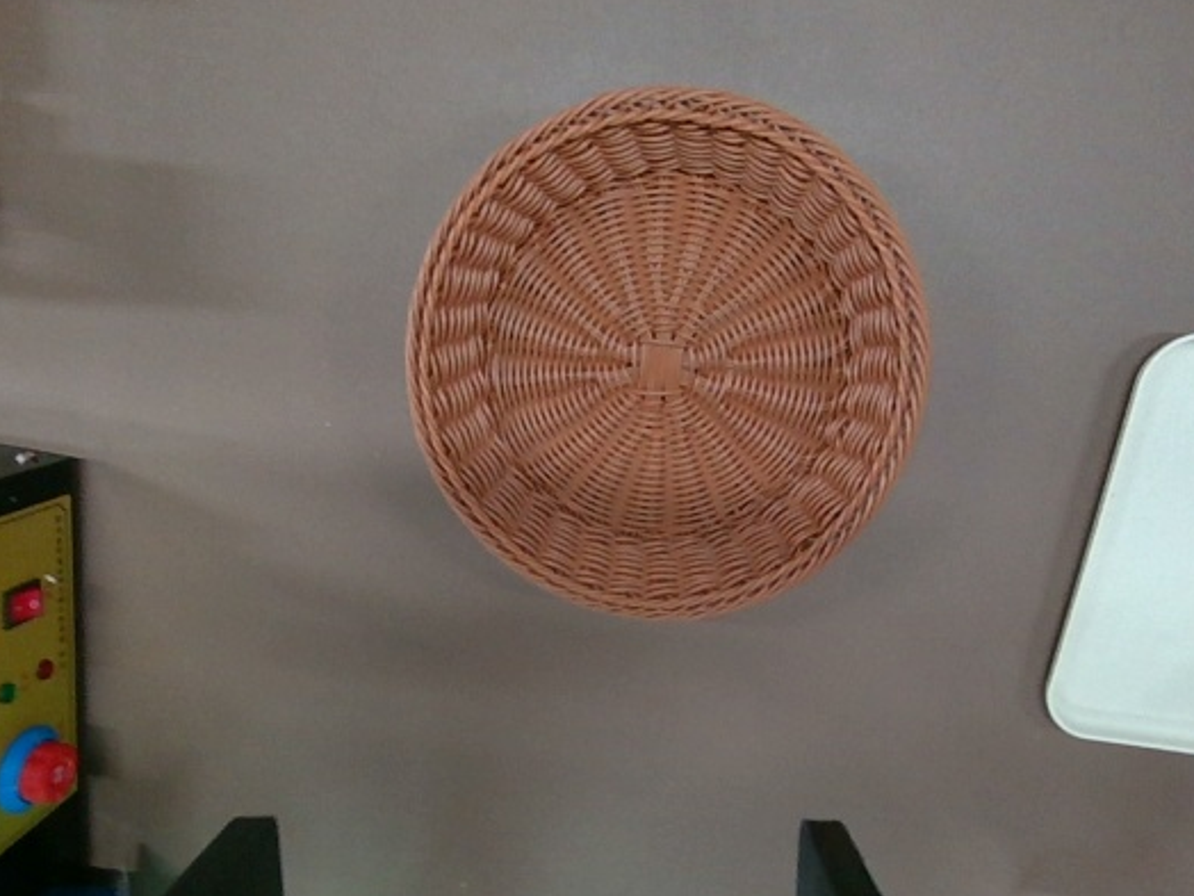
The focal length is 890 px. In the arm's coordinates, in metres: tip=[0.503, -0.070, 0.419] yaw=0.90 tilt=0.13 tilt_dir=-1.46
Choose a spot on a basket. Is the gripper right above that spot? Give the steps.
Basket: pixel (671, 349)
Spot straight below the gripper: (648, 467)
Offset right in the picture ≈ 0.013 m
Offset up in the picture ≈ 0.073 m
Picture right, in the arm's axes = (cos(yaw), sin(yaw)) = (cos(0.90), sin(0.90)) = (0.622, 0.783)
Picture up, in the arm's axes = (-sin(yaw), cos(yaw)) = (-0.783, 0.622)
Move = offset right × picture right + offset up × picture up = 0.013 × (0.622, 0.783) + 0.073 × (-0.783, 0.622) = (-0.049, 0.056) m
Target = tip + move = (0.503, -0.070) + (-0.049, 0.056) = (0.454, -0.014) m
Distance to move = √((-0.049)² + 0.056²) = 0.074 m
Lined up (within 0.02 m)? 0.074 ≥ 0.02, so no
